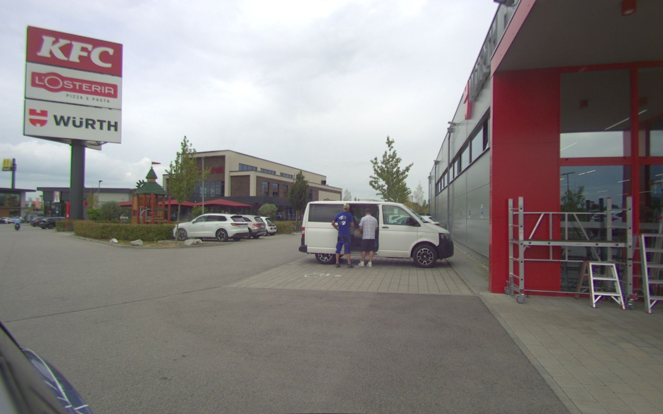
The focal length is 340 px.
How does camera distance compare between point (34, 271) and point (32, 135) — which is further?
point (32, 135)

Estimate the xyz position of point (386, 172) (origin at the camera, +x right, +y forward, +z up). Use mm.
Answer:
(3197, 18197, 1713)

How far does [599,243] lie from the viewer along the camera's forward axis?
17.7 feet

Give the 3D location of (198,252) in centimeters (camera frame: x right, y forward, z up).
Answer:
(-562, 1510, -199)

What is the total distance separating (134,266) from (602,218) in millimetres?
11791

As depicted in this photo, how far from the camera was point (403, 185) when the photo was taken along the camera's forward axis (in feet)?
62.0

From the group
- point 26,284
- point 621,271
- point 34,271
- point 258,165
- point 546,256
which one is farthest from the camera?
point 258,165

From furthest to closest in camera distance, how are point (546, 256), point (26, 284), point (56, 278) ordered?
1. point (56, 278)
2. point (26, 284)
3. point (546, 256)

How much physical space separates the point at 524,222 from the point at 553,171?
1.28 meters

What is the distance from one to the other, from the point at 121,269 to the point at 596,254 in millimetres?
11439

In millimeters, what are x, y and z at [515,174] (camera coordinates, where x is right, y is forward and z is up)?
(3412, 6234, 553)

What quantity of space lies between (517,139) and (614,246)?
88.3 inches

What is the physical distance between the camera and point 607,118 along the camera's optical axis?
9301 millimetres

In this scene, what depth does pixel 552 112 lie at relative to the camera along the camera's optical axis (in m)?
6.12

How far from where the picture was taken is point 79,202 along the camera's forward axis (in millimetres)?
36189

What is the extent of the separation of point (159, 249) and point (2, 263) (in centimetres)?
596

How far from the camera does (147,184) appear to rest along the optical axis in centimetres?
2562

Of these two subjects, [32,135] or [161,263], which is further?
[32,135]

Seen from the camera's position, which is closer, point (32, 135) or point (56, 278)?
point (56, 278)

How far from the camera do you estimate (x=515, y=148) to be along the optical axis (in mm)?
6274

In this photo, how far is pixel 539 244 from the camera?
18.6 feet

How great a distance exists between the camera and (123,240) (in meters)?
21.8

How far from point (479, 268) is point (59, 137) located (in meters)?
40.4
